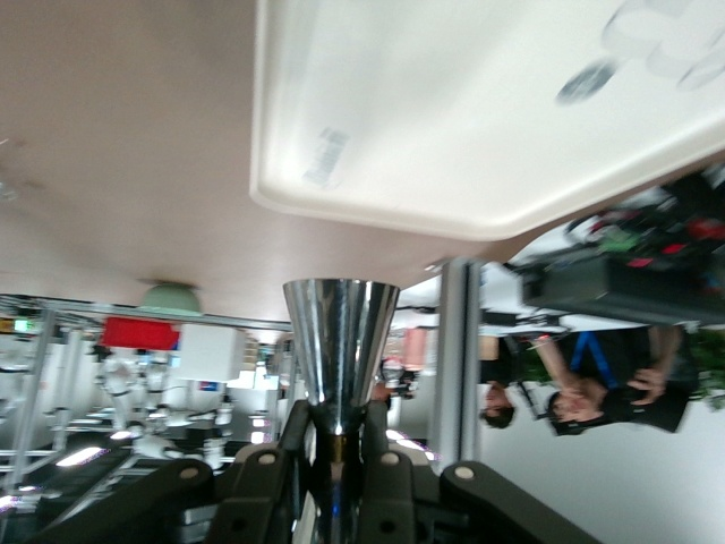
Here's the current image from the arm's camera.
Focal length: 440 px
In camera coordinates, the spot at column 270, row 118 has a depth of 243 mm.
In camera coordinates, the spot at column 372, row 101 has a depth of 220 mm.
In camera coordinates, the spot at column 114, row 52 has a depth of 201 mm.
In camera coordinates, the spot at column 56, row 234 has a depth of 567 mm.
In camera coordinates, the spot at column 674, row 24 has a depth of 157 mm.
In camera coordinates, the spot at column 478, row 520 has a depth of 100 mm.
